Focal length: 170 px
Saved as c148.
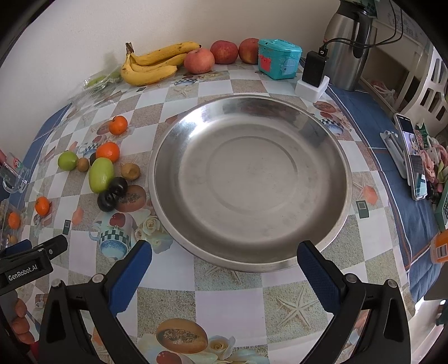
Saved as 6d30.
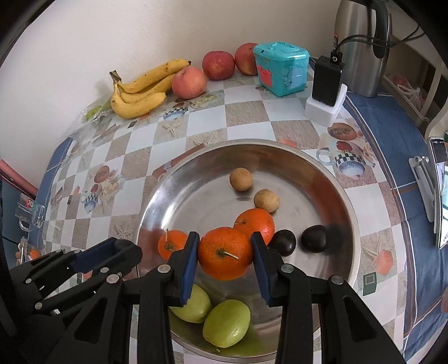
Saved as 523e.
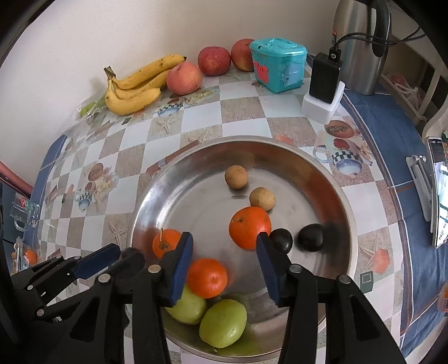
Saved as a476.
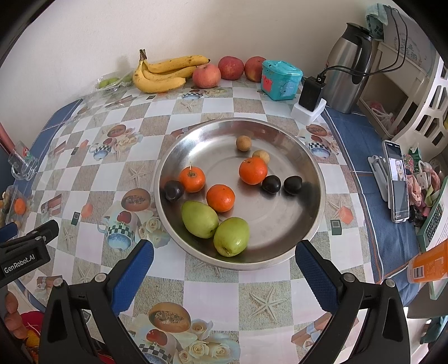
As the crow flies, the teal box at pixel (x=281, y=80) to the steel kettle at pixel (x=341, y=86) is 7.6 in.
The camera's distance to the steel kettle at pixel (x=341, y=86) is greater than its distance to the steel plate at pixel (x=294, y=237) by 4.6 in.
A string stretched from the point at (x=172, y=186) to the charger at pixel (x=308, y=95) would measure 12.1 in.
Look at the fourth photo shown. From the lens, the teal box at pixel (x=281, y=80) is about 11.9 in away.
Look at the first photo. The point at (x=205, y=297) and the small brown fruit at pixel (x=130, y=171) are 6.8 in apart.
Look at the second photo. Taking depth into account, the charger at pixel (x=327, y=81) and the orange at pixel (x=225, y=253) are 9.3 in apart.
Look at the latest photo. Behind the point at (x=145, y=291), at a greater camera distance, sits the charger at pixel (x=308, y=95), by 3.7 in.
